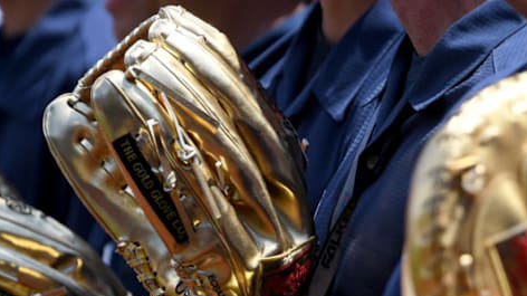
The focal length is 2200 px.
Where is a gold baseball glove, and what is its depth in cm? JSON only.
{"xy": [189, 172], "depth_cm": 194.6}
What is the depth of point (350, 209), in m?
2.000
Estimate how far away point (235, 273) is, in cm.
196.6
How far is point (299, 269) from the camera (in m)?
1.979
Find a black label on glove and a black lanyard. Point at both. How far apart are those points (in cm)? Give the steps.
Black label on glove: pixel (150, 187), depth ~ 196.5 cm
Black lanyard: pixel (341, 225), depth ~ 200.3 cm
Offset across the image ~ 17.7 cm
Depth offset = 200.3 - 196.5 = 3.8 cm
Total distance = sqrt(offset across the image**2 + depth offset**2) = sqrt(17.7**2 + 3.8**2) = 18.1 cm
